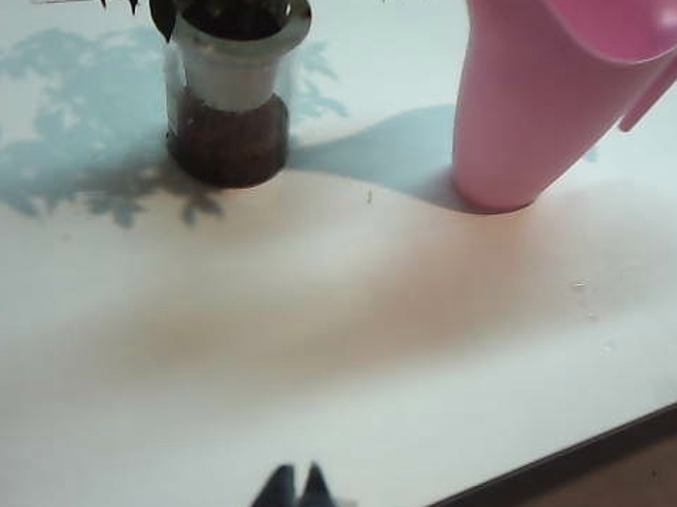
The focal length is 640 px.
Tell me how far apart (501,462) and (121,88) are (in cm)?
44.8

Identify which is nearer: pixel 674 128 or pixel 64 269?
pixel 64 269

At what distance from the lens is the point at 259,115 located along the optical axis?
1.669 ft

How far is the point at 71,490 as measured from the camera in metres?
0.39

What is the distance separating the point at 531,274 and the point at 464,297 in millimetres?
68

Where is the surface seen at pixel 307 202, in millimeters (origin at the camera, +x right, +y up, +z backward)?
(-26, 44, -548)

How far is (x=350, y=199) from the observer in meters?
0.56

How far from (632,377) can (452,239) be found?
0.581ft

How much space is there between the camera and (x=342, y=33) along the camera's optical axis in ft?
2.27

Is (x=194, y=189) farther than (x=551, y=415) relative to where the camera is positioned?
Yes

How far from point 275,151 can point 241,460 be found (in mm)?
252

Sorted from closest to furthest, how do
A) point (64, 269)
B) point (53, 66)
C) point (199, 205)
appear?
point (64, 269) → point (199, 205) → point (53, 66)

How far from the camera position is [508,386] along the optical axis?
1.571ft

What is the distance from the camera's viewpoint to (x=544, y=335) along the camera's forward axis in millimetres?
510

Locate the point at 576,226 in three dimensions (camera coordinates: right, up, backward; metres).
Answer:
(0.218, 0.025, -0.584)

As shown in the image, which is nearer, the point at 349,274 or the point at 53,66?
the point at 349,274

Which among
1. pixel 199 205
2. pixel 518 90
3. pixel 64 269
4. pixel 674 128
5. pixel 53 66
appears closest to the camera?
pixel 518 90

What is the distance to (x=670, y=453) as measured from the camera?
1242 mm

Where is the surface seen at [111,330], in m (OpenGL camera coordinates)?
(-0.156, -0.053, -0.455)

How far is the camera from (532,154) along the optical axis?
1.629 ft

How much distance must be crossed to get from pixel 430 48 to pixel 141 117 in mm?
322

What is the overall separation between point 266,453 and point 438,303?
0.18 metres

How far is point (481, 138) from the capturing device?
0.51 m
